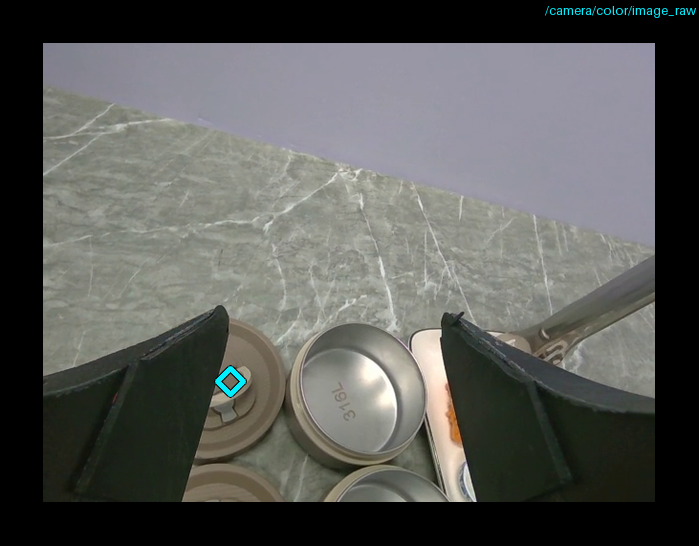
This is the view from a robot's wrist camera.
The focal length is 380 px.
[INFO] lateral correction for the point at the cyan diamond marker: left
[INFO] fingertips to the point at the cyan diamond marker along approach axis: 4.1 cm
